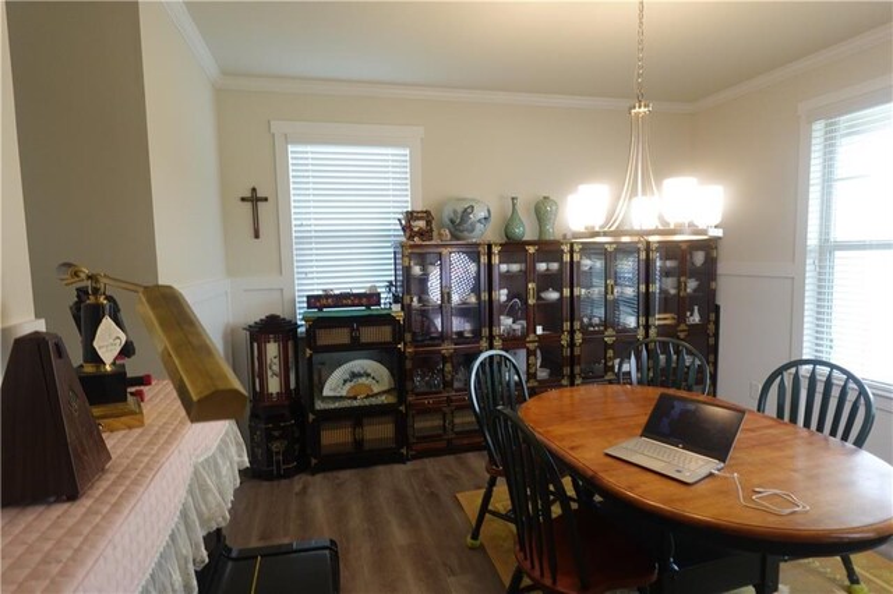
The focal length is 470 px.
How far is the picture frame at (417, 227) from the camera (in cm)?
343.2
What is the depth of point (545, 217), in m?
3.811
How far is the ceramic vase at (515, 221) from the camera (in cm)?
370.7
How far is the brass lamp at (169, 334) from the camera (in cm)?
58.6
